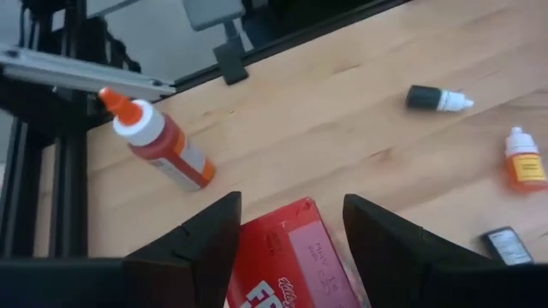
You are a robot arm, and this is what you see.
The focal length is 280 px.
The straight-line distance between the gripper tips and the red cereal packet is 0.03 m.
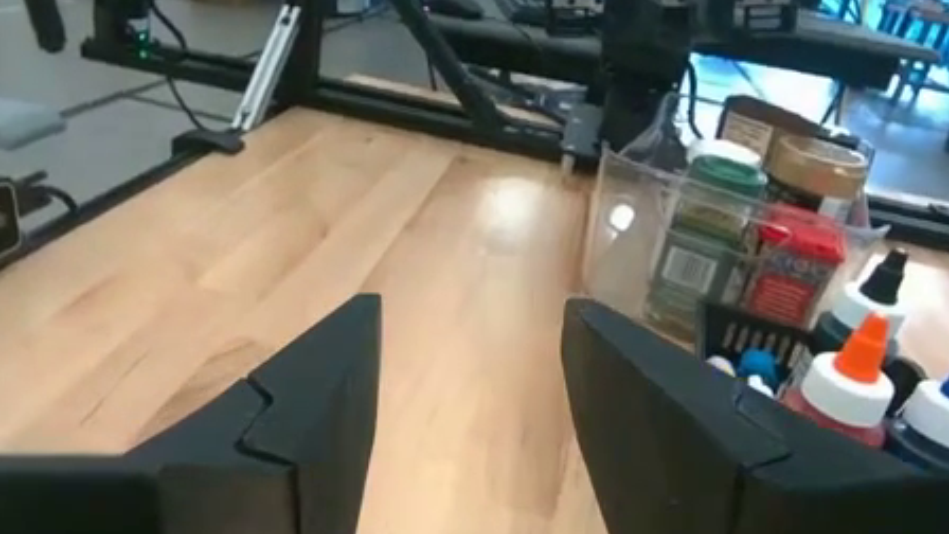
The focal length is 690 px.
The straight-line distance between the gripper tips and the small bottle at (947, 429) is 0.23 m.
